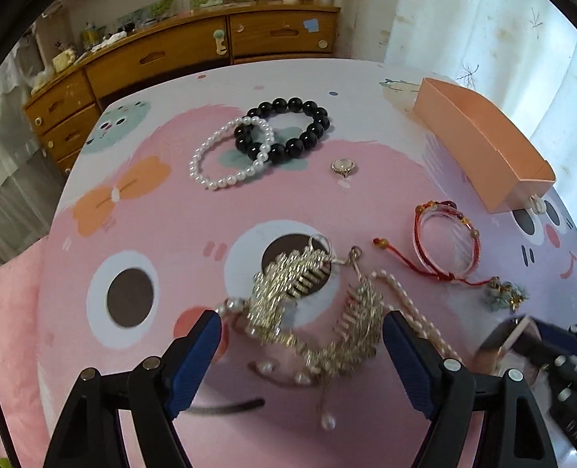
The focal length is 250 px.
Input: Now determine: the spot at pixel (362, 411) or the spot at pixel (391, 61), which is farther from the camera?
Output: the spot at pixel (391, 61)
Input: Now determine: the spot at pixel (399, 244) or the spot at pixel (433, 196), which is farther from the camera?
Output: the spot at pixel (433, 196)
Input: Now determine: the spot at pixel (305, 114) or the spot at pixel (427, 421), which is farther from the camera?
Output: the spot at pixel (305, 114)
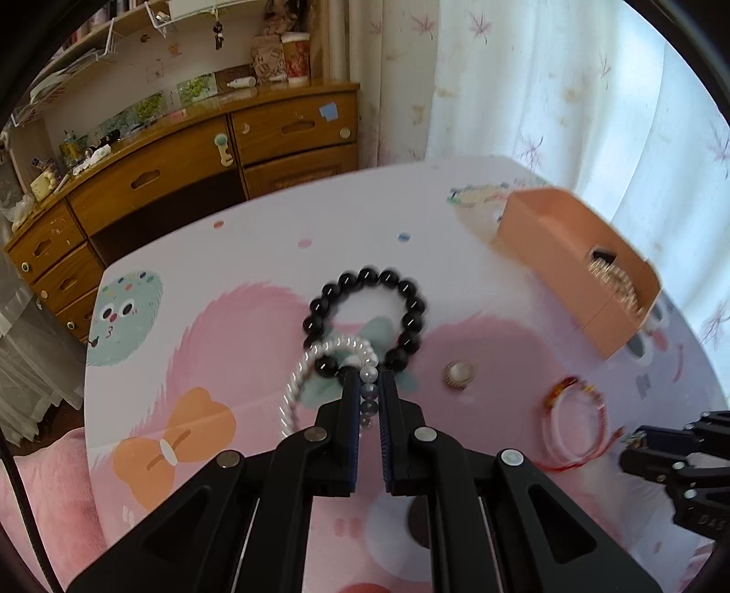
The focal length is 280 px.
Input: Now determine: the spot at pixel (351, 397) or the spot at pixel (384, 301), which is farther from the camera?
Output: the spot at pixel (384, 301)
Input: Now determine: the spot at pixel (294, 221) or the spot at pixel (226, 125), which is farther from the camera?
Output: the spot at pixel (226, 125)
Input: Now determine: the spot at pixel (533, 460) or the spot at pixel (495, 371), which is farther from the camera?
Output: the spot at pixel (495, 371)
